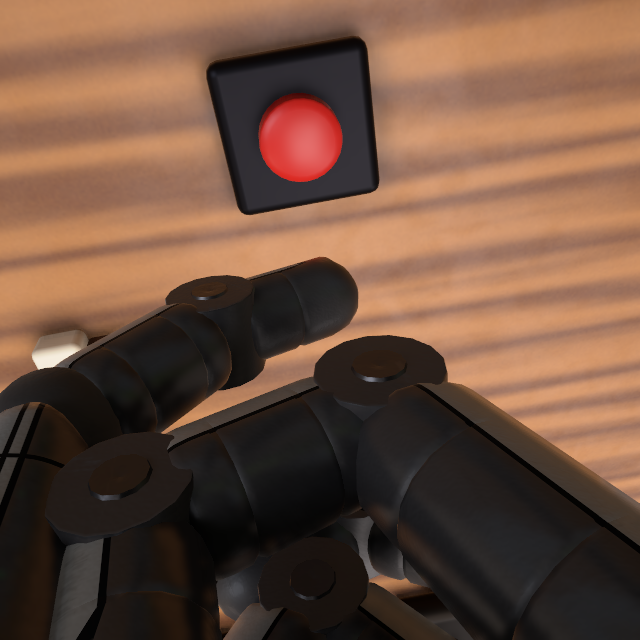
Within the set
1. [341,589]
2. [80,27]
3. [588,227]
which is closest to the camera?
[341,589]

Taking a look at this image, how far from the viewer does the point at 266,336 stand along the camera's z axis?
10.6 centimetres

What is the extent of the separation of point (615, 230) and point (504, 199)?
0.332ft

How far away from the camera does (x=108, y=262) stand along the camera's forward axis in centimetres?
42.8

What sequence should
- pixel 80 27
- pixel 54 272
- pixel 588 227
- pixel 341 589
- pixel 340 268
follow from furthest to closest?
pixel 588 227
pixel 54 272
pixel 80 27
pixel 340 268
pixel 341 589

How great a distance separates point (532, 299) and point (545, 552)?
47.0 centimetres

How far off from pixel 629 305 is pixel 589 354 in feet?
0.183

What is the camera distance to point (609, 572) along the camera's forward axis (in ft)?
0.151

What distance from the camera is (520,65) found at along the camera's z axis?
1.260 ft

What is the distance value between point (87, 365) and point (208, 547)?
3.6 centimetres

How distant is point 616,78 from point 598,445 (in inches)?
14.51

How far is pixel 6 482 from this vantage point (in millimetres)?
62

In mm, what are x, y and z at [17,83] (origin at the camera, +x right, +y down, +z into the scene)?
(-184, -144, 356)

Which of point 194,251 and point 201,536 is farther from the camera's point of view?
point 194,251

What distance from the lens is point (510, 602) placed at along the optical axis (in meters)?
0.049

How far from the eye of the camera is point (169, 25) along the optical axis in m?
0.348

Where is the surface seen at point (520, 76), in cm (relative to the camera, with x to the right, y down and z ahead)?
(13.3, -16.2, 38.8)

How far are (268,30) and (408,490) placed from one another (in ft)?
1.164

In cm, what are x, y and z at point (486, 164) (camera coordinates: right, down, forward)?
(11.9, -11.1, 41.9)

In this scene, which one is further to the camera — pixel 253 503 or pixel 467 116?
pixel 467 116

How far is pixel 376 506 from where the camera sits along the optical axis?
66 mm

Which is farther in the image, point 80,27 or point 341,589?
point 80,27

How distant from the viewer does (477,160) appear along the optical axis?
0.417 meters
